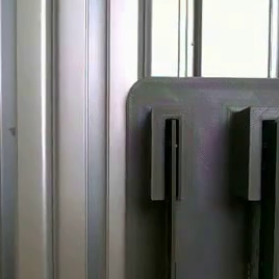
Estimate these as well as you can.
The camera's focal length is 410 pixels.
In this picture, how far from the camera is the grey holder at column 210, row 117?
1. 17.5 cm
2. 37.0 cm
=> 1
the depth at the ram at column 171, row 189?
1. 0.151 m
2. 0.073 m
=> 1
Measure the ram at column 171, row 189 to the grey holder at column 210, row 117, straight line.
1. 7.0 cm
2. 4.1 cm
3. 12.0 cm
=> 2
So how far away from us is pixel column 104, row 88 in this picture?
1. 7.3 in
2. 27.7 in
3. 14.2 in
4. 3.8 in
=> 1
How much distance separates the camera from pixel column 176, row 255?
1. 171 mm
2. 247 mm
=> 1
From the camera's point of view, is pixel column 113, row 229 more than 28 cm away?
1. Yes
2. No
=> 2
